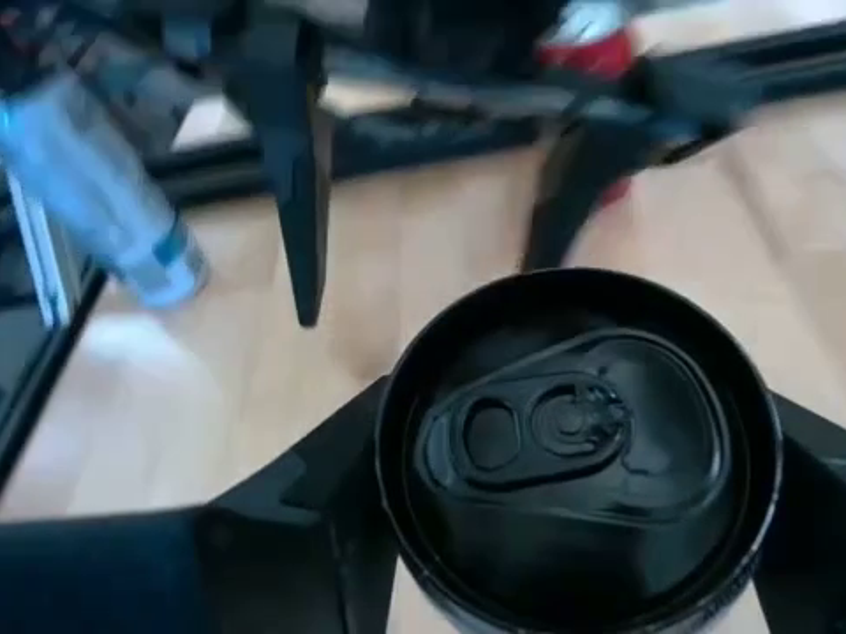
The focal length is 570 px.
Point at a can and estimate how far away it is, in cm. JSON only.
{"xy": [43, 129], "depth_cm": 29.9}
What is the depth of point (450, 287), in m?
0.362
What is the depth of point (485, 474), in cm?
8.3
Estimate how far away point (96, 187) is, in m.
0.331
